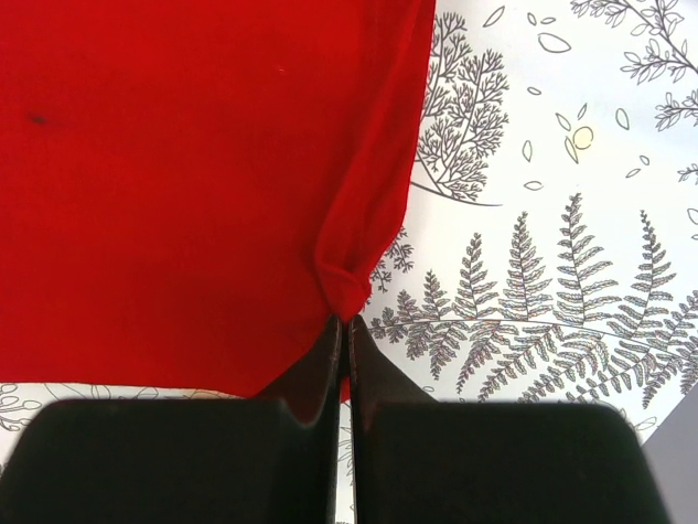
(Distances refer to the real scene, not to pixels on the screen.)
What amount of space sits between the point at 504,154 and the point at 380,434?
0.128 metres

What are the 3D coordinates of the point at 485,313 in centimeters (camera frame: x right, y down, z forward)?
(5.2, 2.0, 16.5)

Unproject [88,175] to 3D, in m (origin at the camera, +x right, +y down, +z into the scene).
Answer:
(-0.077, -0.026, 0.128)

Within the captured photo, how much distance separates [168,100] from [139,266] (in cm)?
5.3

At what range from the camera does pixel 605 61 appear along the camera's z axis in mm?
135

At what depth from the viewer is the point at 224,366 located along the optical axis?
15.7 cm

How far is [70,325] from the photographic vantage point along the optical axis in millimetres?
145

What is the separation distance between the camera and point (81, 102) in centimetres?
12.0

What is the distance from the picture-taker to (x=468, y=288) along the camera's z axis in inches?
6.30

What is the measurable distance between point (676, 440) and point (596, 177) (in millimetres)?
150

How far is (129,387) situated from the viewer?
6.13 inches

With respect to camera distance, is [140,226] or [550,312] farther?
[550,312]

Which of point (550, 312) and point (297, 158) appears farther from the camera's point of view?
point (550, 312)

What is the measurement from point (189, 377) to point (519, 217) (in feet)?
0.432

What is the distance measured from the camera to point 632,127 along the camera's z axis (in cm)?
14.4

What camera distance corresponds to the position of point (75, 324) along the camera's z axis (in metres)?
0.145

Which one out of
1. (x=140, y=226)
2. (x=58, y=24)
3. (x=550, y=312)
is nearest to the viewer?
(x=58, y=24)

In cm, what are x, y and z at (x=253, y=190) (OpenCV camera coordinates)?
(-3.0, -2.2, 13.5)

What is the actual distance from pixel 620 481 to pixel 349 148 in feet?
0.386

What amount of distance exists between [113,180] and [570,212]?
152mm

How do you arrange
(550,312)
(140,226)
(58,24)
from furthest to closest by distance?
(550,312) → (140,226) → (58,24)

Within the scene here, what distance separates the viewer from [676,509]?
229mm

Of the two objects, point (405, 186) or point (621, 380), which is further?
point (621, 380)
